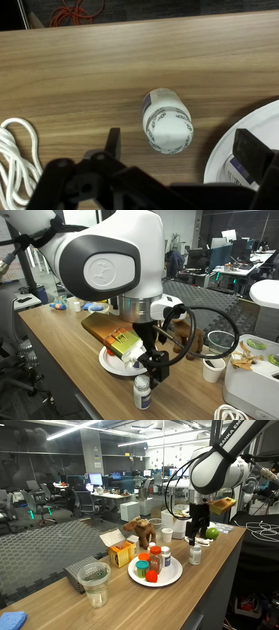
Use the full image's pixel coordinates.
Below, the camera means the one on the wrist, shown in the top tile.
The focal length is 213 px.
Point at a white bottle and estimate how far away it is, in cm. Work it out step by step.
Position in the image: (169, 125)
Endpoints: (143, 128), (189, 113)
Size in the image = √((189 − 143)² + (128 − 113)²) = 48 px
Actual size ≈ 4.3 cm
Distance from the camera = focal length × actual size / size in the image = 213 × 4.3 / 48 = 19.1 cm
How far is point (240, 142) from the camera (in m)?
0.150
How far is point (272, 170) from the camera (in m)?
0.097
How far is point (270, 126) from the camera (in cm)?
26.2
